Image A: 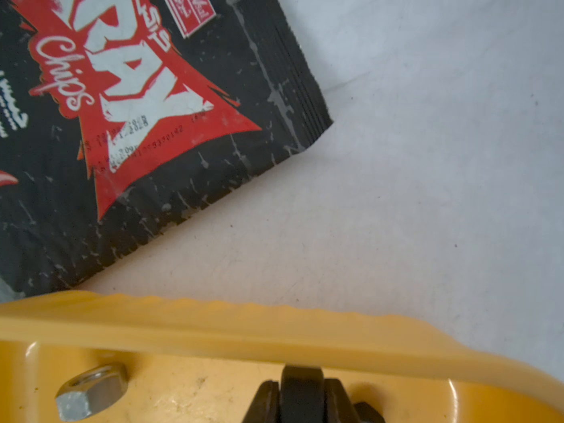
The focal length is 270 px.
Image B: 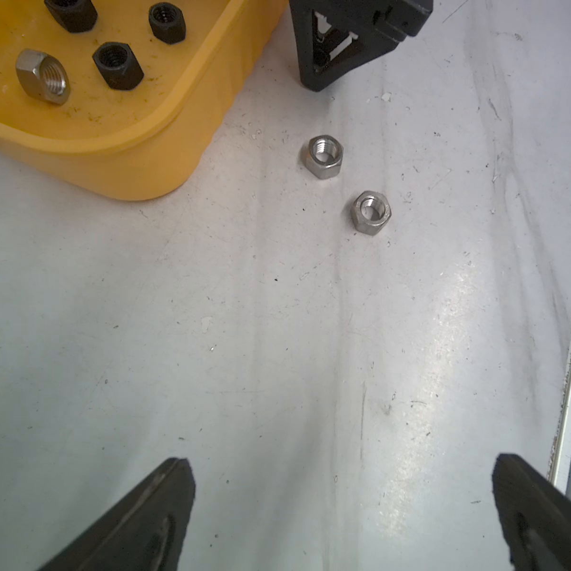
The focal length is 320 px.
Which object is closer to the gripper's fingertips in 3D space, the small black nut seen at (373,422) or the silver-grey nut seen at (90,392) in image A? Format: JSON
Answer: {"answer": "small black nut"}
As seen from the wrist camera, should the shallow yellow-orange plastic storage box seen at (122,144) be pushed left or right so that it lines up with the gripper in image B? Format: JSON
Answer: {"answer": "right"}
